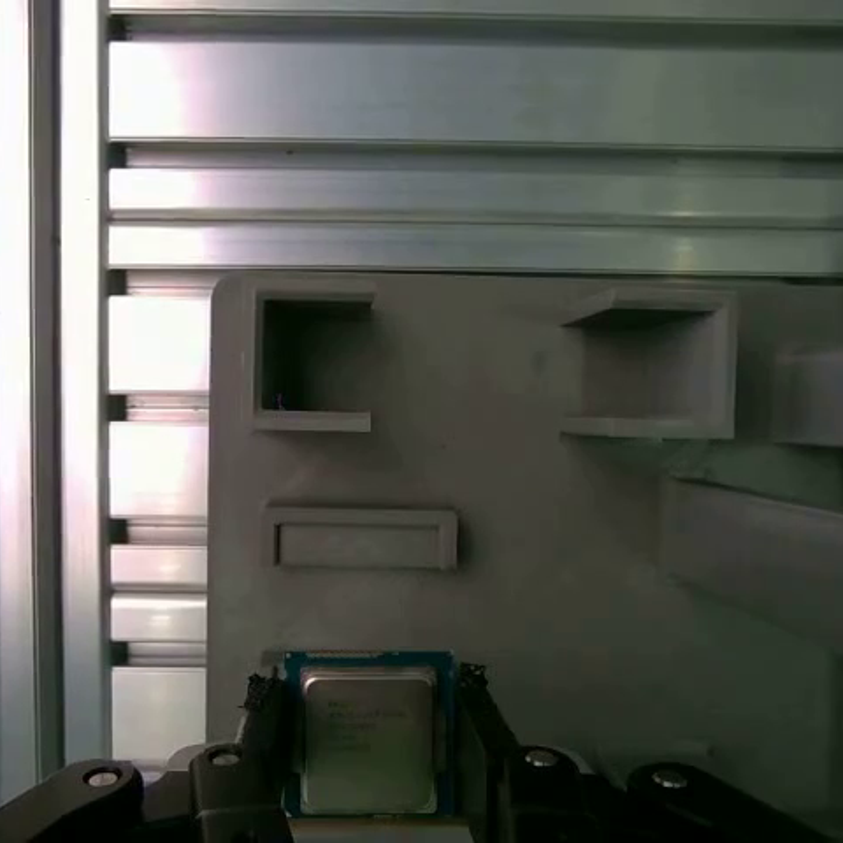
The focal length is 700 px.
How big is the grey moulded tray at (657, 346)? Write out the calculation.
True span ≈ 3.8 cm
Opposite edges: (647, 436), (652, 288)
Span in the image = √((652 - 647)² + (436 - 288)²) = 148 px
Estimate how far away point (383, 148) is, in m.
0.22
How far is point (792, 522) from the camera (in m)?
0.16
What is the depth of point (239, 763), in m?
0.11
